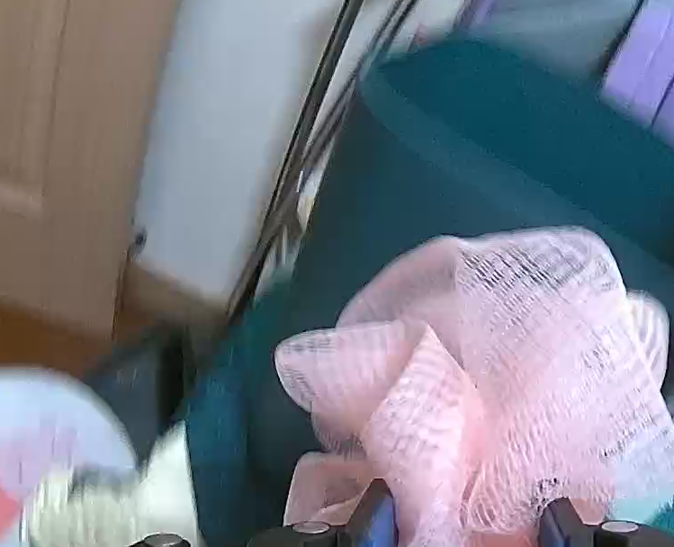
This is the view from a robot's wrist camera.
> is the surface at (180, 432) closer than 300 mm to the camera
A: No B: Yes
A
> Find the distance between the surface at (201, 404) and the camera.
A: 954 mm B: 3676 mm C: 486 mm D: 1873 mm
C
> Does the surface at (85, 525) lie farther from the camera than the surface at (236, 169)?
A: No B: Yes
A
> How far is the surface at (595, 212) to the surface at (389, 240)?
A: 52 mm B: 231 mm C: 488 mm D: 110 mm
B
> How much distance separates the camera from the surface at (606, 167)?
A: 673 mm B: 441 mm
B
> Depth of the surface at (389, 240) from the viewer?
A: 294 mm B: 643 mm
A
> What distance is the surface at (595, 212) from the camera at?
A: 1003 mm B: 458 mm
B
